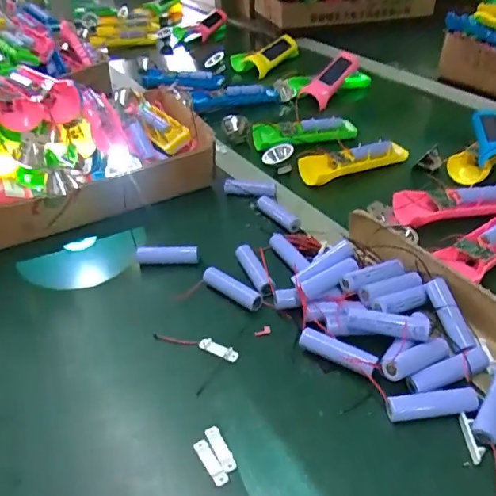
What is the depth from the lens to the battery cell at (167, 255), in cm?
52.6
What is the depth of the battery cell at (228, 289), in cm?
48.7
